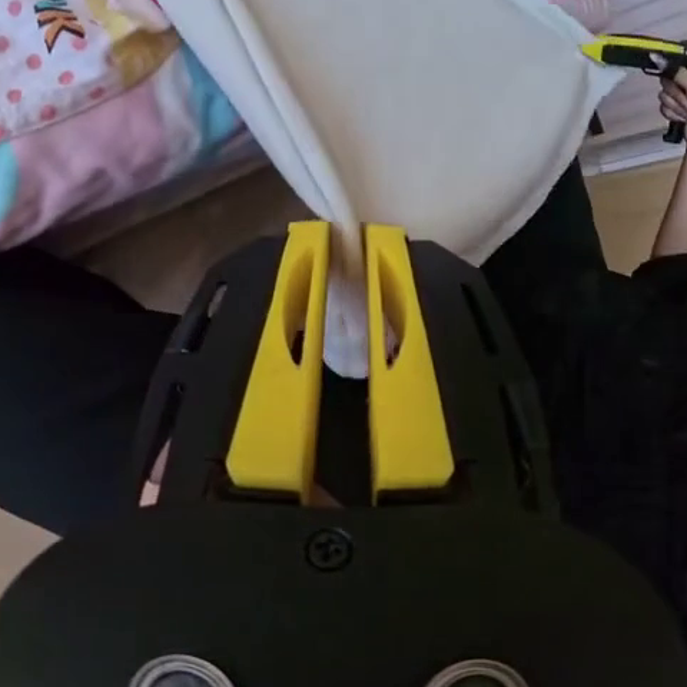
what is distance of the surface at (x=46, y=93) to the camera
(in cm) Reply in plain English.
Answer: In this image, the depth of the surface at (x=46, y=93) is roughly 14.9 centimetres.
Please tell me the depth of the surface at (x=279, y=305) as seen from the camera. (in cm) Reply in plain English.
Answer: The camera sees the surface at (x=279, y=305) at a depth of 9.3 centimetres.
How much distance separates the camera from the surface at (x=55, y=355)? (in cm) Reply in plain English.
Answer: In camera coordinates, the surface at (x=55, y=355) has a depth of 20.2 centimetres.
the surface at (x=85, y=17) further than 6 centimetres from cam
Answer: yes
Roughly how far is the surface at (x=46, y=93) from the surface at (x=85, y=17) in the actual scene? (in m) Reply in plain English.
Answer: Going straight from the surface at (x=46, y=93) to the surface at (x=85, y=17) covers 0.052 metres.
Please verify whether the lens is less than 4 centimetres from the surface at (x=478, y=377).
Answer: no
